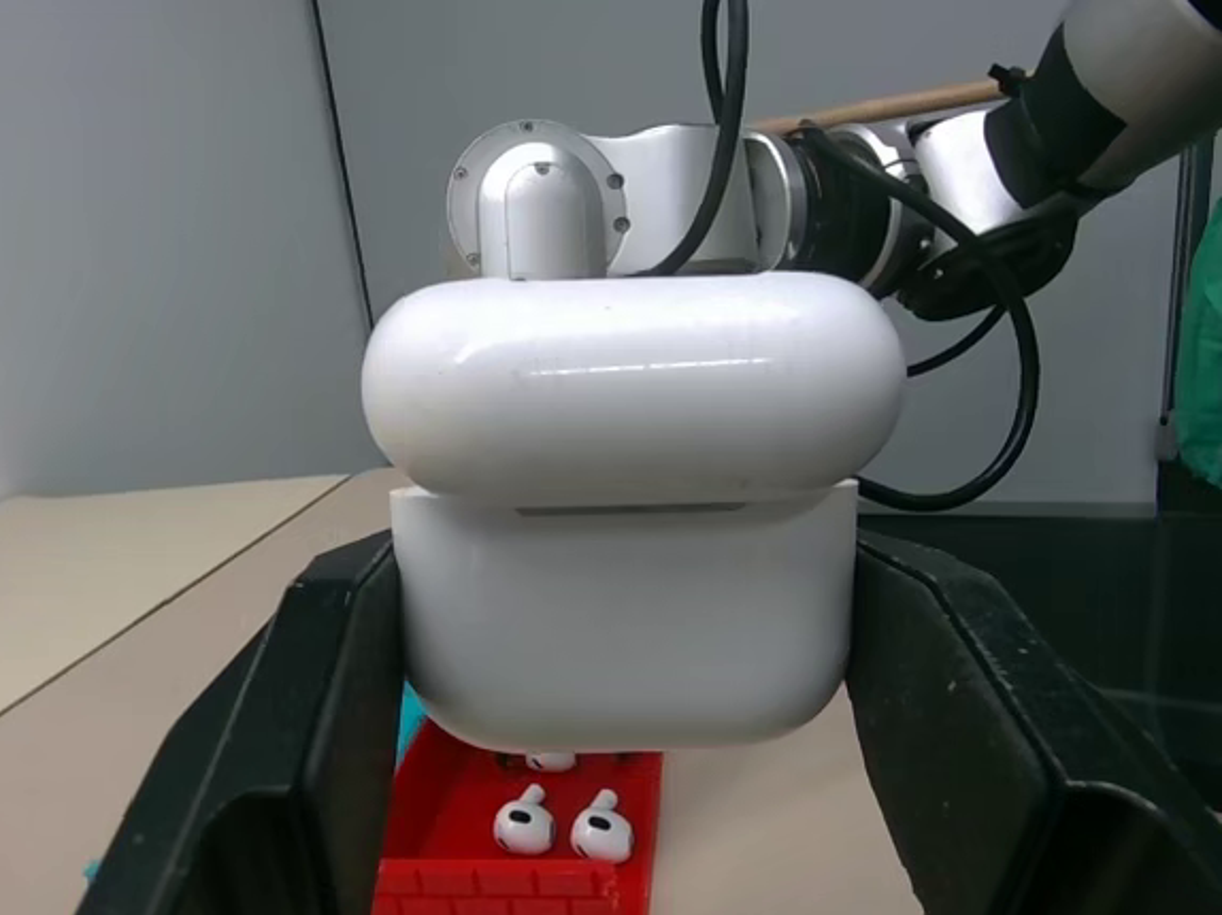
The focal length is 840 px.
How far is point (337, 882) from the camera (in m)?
0.065
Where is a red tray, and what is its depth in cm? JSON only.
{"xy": [467, 909], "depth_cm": 19.4}
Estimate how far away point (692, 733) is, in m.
0.089
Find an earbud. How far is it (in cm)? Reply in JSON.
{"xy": [599, 835], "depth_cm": 23.0}
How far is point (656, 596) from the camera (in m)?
0.087
